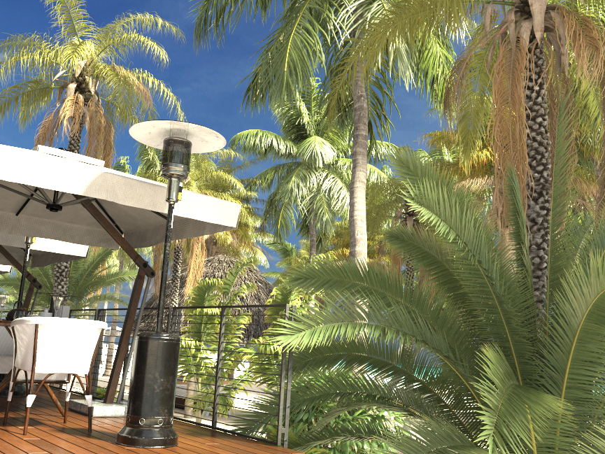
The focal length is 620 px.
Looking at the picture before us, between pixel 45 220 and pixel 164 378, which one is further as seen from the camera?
pixel 45 220

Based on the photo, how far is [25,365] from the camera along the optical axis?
14.1 ft

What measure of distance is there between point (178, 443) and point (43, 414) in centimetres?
176

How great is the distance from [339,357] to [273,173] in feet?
81.0

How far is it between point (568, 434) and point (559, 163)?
2214 millimetres

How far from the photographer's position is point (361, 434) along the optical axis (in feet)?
18.3

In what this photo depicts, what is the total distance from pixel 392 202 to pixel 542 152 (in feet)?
41.9

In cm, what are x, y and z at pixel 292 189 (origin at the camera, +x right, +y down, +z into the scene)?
(-45, -168, 2815)

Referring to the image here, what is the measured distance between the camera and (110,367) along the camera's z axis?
43645 millimetres

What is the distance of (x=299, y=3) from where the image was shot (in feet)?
47.0

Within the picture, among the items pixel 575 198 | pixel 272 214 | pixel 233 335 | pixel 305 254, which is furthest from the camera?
pixel 305 254

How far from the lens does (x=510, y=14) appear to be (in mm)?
8319

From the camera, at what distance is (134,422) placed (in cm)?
398

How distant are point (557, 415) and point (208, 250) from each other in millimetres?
26484

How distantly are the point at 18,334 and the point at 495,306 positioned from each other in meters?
3.93

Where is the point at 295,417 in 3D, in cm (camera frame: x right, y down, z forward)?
(-12, 323, 1047)

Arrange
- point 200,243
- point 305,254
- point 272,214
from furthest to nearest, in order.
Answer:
point 305,254
point 272,214
point 200,243

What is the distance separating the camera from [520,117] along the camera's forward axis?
7.35m

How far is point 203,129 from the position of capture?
14.2ft

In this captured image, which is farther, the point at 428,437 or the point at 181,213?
the point at 181,213

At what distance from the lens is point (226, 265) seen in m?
24.8

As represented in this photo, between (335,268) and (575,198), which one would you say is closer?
(335,268)

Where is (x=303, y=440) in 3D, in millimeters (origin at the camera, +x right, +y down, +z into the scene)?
(12, 1938, 5629)
